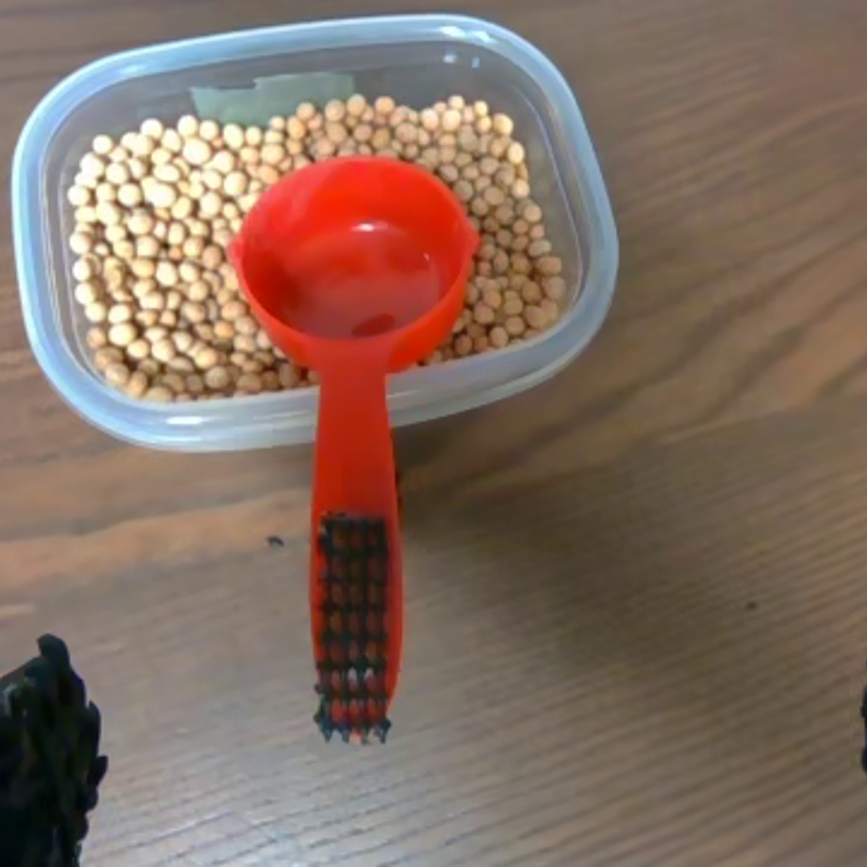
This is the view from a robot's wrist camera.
Along the gripper's pointing direction, how far is the fingertip plane from the beans at (140, 229) in centimeters? Leave out the unit. 15.5
What planar nudge makes the fingers point straight at the beans at (140, 229) in centimeters? Leave out the unit. Positive means left and down. (+9.2, -3.0)
Should the TCP slide left or right to align with the red scoop at (350, 287)? left
Would the hand remain short of the red scoop at (350, 287) following a 30 centimeters forward move along its axis? (yes/no) no
Vertically, in the tool's frame, how far is it from the tool tip's line to the red scoop at (350, 287) in centimeters? Leave out the unit. Positive means down. -1.2
